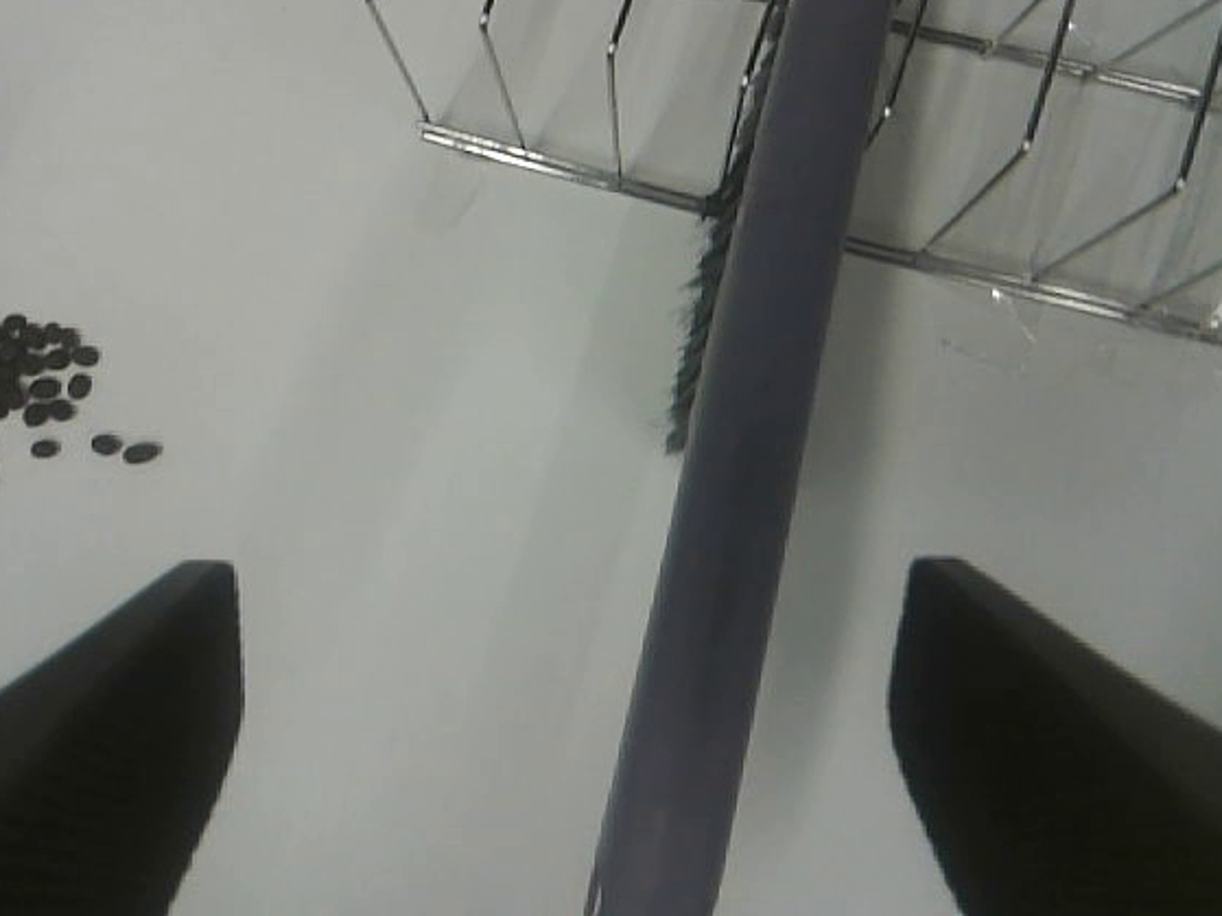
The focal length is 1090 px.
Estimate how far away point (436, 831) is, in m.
0.386
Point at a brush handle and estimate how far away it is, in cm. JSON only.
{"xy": [661, 855], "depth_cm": 24.5}
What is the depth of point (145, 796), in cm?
9.5
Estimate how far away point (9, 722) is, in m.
0.083
